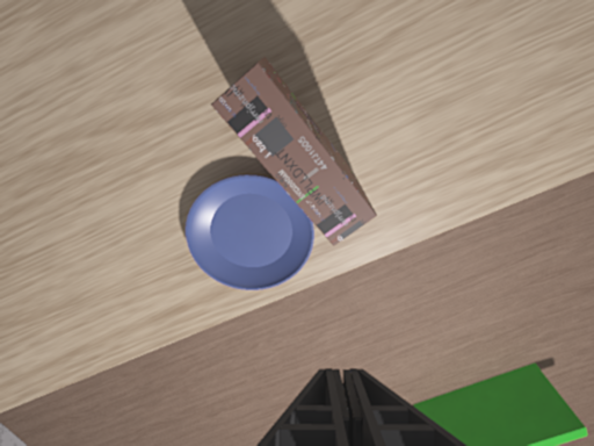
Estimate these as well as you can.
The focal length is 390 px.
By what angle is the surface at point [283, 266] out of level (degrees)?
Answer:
about 27 degrees
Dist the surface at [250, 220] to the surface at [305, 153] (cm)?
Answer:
about 18.1 cm
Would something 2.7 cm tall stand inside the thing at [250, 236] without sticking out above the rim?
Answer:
nope
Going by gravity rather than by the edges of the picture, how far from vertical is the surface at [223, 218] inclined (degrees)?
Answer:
about 90 degrees
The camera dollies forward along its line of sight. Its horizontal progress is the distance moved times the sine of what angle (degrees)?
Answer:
about 25 degrees
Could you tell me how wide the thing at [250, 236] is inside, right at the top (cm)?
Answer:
about 15.3 cm
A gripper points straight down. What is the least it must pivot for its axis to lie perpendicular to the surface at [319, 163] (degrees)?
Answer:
about 0 degrees
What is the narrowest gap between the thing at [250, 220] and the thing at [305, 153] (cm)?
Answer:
about 1.7 cm
